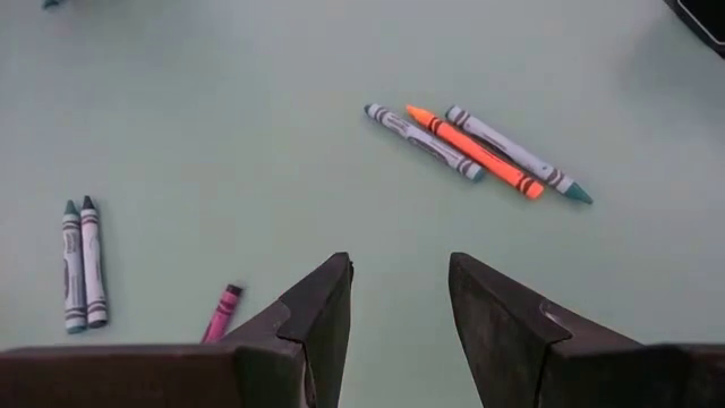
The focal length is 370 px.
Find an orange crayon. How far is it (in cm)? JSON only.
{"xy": [500, 168], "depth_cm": 21.5}
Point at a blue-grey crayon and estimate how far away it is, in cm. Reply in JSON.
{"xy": [438, 149], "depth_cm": 22.5}
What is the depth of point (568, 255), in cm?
20.1
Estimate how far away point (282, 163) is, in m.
0.255
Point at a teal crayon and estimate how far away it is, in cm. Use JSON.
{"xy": [459, 117], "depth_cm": 22.7}
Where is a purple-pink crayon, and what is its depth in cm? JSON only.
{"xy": [224, 307], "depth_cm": 21.7}
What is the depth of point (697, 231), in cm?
19.5
